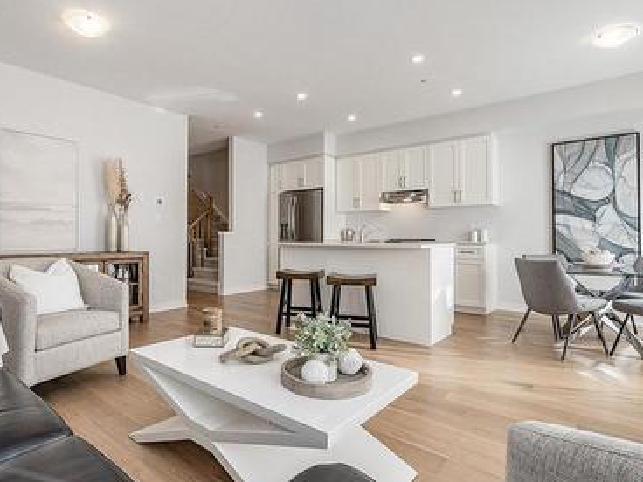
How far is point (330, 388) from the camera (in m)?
1.404
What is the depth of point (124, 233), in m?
4.414
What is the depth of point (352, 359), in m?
1.503
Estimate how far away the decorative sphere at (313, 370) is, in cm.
142.4
